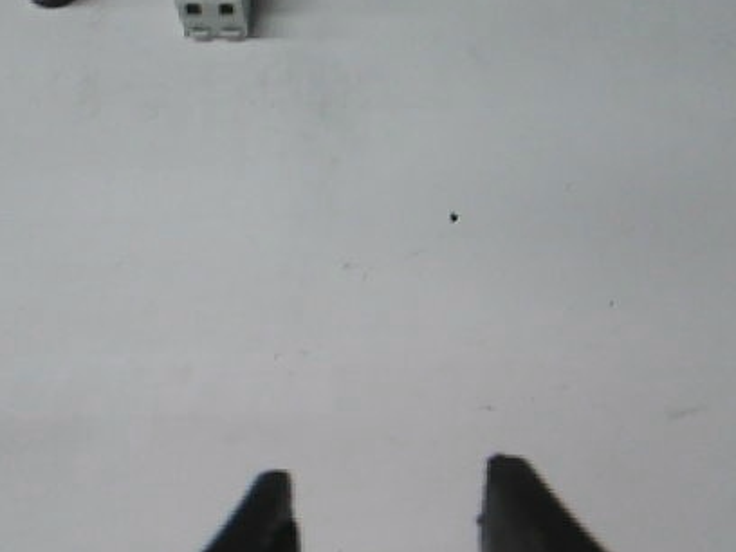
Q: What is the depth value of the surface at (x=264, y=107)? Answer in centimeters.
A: Around 47.0 centimeters.
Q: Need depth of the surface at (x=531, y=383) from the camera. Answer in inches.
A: Around 15.2 inches.
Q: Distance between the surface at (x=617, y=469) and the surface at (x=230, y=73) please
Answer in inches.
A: Around 11.2 inches.
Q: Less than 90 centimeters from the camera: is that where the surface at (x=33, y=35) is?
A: Yes.
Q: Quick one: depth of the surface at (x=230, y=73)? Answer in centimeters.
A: Around 48.2 centimeters.
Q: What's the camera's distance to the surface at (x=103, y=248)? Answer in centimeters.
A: Around 42.7 centimeters.
